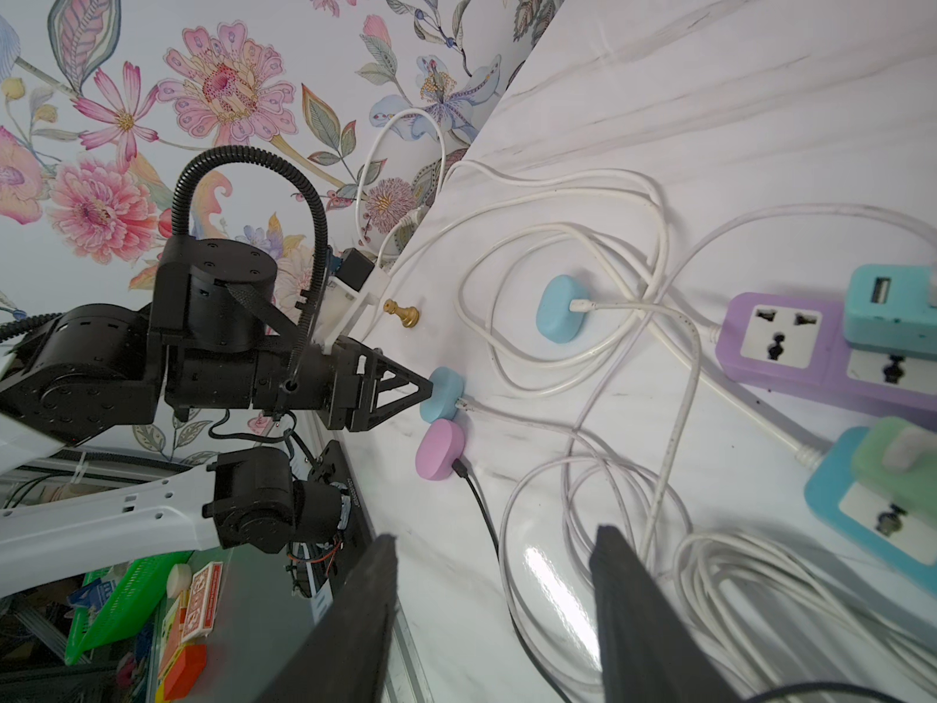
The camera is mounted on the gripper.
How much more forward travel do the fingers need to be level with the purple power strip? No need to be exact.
10 centimetres forward.
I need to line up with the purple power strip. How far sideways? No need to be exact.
Estimate: 20 centimetres right.
